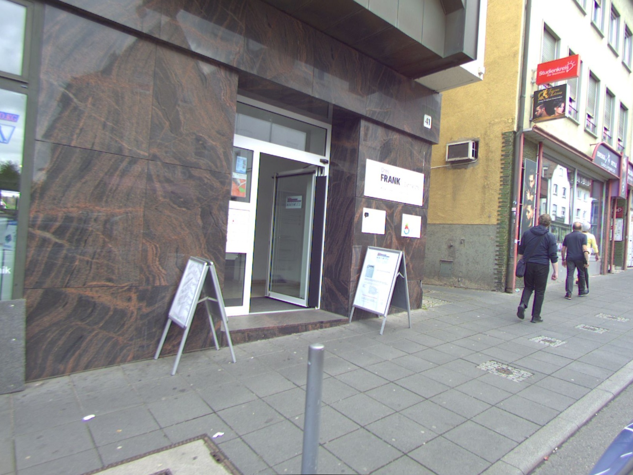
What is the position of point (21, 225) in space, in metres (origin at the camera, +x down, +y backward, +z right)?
(-0.10, -3.28, -2.43)

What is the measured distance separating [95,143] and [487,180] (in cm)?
826

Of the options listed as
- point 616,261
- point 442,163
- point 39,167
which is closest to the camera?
point 39,167

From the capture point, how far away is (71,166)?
347cm

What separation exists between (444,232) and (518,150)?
250 centimetres

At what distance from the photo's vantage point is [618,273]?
13.0 m

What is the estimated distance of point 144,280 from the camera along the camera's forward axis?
3876mm

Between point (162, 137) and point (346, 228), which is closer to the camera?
point (162, 137)

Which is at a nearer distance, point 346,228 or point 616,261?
point 346,228

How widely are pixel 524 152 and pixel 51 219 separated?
9.28 m

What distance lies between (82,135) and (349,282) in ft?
12.2

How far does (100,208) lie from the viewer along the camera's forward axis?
143 inches

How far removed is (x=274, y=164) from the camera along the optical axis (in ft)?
30.6

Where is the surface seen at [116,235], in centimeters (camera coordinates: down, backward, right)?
(-2, -371, -188)

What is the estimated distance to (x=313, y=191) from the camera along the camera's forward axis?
6.27 m

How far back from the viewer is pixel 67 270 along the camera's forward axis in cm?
347

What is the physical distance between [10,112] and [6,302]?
1.48m

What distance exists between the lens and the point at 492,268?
353 inches

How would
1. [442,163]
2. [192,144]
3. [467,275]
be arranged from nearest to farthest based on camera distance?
[192,144] < [467,275] < [442,163]

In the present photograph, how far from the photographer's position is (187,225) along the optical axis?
4.13 meters

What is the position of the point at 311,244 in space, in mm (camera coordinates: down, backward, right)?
(113, -6251, -83)

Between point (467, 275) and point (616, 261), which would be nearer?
point (467, 275)

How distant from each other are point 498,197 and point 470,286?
2.11m
